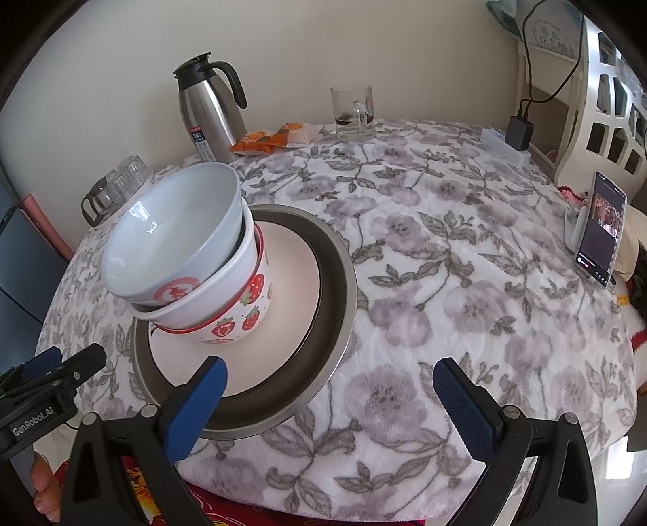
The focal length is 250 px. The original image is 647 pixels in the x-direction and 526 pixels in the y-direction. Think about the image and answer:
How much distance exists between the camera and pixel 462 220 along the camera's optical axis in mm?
283

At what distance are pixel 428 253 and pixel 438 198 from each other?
10.9cm

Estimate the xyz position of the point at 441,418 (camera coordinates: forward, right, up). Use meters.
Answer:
(0.173, 0.096, -0.113)

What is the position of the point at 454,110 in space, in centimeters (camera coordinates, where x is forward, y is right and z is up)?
(45.9, 32.5, 44.9)

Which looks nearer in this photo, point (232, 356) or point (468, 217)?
point (232, 356)

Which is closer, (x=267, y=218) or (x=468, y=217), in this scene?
(x=267, y=218)

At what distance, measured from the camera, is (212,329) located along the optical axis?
0.498 ft

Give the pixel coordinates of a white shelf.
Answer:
[574, 156]

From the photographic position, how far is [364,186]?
34.8cm

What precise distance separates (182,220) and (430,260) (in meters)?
0.247

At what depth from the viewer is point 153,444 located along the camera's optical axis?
0.045 metres

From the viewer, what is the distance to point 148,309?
0.122m

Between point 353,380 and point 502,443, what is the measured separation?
166 mm

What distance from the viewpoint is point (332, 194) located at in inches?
13.70

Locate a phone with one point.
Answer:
(600, 230)

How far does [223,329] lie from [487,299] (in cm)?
24.9

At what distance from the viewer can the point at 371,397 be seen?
0.642 ft

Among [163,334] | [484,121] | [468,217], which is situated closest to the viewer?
[163,334]

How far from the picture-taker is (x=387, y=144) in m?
0.417
